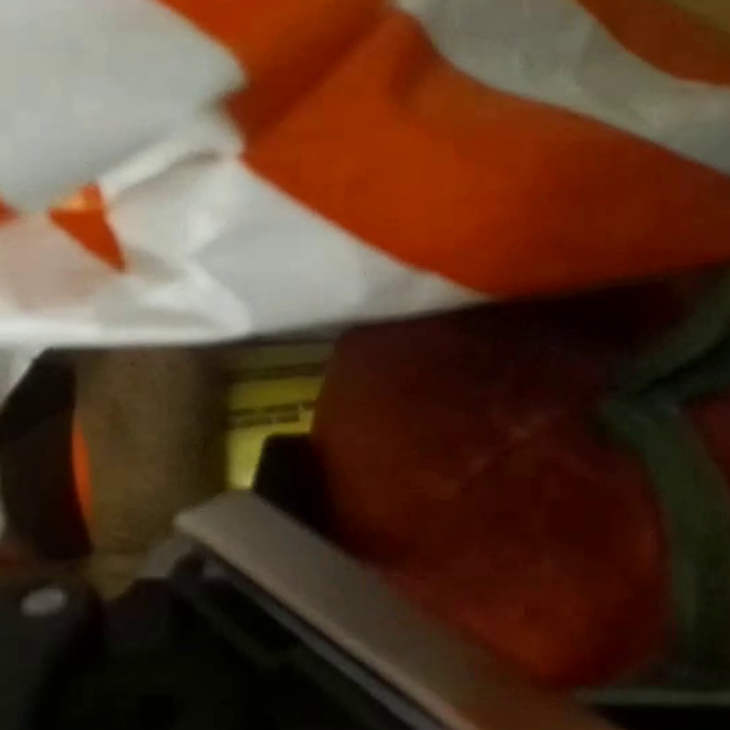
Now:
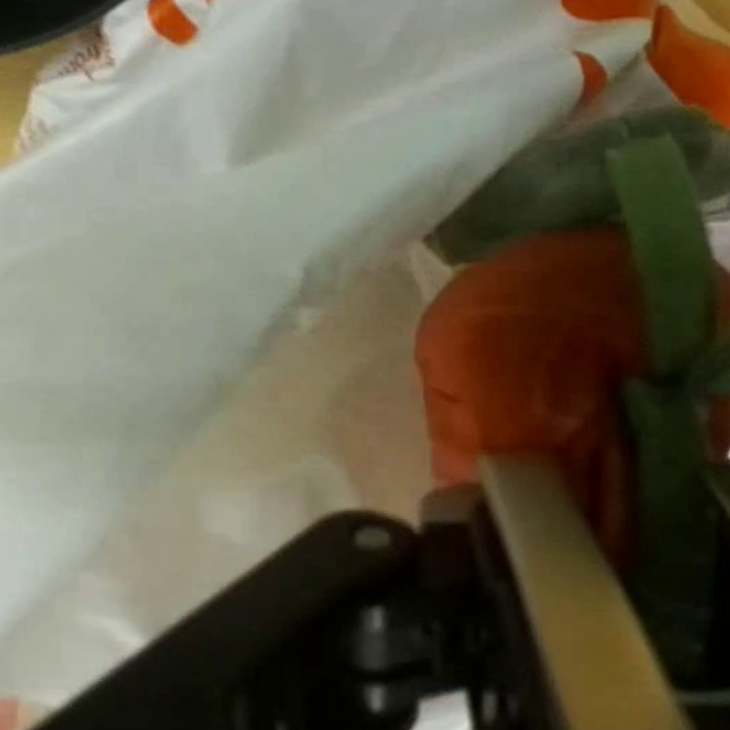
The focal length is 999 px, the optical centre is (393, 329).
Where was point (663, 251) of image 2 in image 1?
moved
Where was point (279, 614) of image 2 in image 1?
on the gripper
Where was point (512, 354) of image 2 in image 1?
moved
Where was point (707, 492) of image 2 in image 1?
on the gripper
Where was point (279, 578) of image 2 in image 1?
on the gripper
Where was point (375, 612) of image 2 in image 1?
on the gripper
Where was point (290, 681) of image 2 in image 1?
on the gripper
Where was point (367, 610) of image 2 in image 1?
on the gripper
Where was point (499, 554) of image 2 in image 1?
on the gripper
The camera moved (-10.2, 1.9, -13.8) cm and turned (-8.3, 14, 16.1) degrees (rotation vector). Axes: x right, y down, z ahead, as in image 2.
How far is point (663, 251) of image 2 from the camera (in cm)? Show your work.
In image 1: it moved, so can't triangulate
Estimated depth ≈ 12.9 cm
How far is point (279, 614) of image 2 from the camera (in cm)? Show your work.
In image 1: it moves with the camera, so can't triangulate
Estimated depth ≈ 10.2 cm
